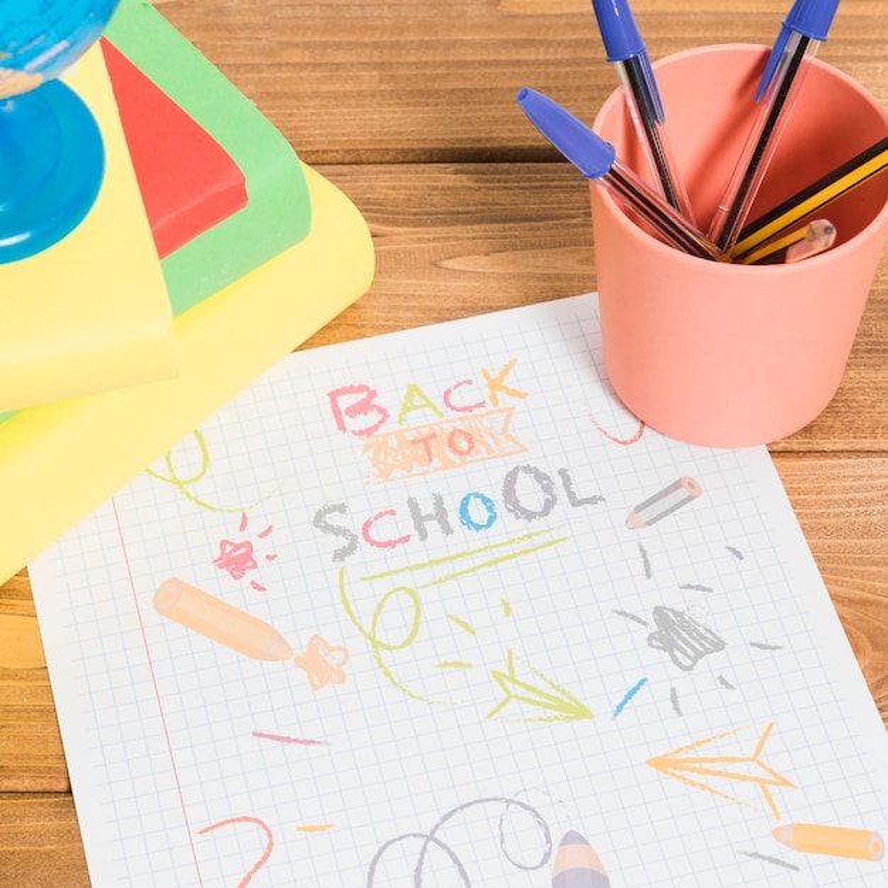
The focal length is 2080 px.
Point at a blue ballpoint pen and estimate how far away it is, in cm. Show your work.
Pixel: (612, 173)
Endpoints: (519, 91), (725, 260)
Size in pixels = √((725 - 519)² + (260 - 91)²) = 266 px
Real size ≈ 6.5 cm
Distance from the camera = focal length × real size / size in pixels = 2080 × 6.5 / 266 = 50.8 cm
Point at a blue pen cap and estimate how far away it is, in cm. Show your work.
Pixel: (568, 134)
Endpoints: (518, 91), (609, 170)
Size in pixels = √((609 - 518)² + (170 - 91)²) = 121 px
Real size ≈ 2.9 cm
Distance from the camera = focal length × real size / size in pixels = 2080 × 2.9 / 121 = 49.9 cm
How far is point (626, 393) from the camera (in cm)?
57.7
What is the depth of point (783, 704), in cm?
53.7
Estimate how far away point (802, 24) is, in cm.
52.3
